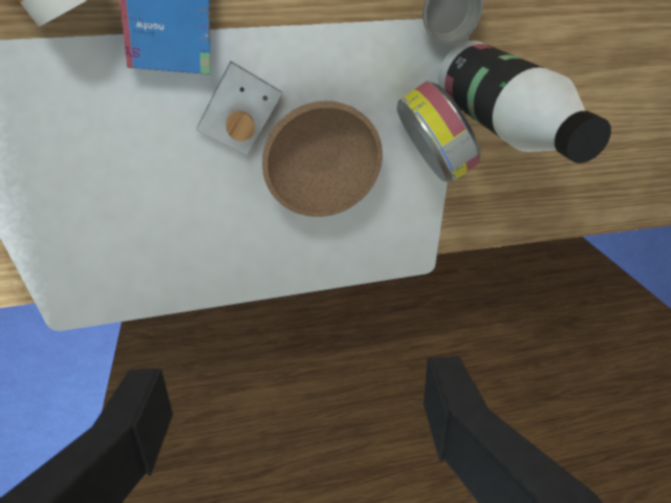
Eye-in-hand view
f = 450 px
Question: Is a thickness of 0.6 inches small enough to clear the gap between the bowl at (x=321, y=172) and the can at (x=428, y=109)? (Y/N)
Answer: Y

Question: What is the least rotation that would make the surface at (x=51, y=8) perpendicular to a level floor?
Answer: 79°

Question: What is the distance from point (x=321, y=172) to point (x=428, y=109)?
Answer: 4.8 inches

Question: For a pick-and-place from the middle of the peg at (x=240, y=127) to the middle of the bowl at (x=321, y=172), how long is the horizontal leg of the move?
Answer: 3.0 inches

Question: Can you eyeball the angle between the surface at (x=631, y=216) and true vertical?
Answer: 90°

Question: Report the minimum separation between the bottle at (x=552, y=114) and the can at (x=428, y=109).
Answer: 0.4 inches

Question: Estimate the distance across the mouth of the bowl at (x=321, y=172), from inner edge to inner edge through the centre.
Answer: 3.9 inches

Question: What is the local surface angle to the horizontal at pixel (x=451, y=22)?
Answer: 0°

